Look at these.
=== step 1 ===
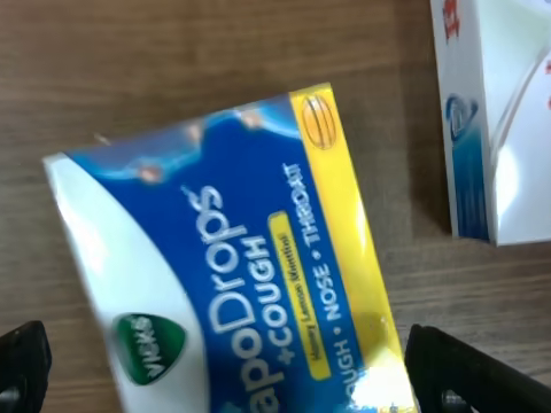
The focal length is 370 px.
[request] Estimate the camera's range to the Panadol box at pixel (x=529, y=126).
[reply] 4.7 inches
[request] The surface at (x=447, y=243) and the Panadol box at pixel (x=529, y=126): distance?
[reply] 1.8 inches
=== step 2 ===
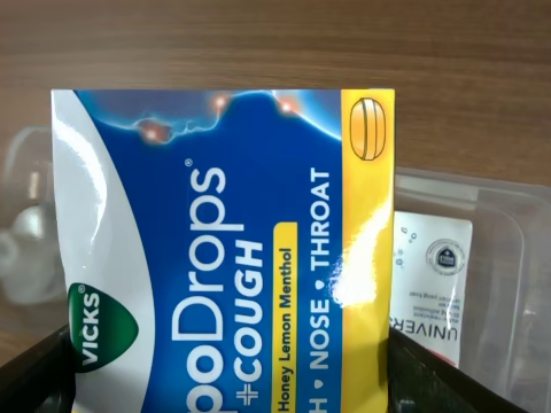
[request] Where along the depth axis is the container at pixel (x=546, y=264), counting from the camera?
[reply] 10.4 inches
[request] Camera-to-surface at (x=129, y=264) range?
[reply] 3.0 inches
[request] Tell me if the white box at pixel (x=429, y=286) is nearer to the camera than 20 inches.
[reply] yes
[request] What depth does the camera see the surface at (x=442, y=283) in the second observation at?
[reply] 9.2 inches
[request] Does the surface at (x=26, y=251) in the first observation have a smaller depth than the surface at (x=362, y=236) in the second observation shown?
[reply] no
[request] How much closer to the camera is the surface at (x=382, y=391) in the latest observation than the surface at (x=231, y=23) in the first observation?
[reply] 1.7 inches
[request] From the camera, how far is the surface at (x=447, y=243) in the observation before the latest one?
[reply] 5.6 inches
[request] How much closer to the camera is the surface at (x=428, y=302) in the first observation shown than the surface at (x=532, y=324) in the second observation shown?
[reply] 4.7 inches
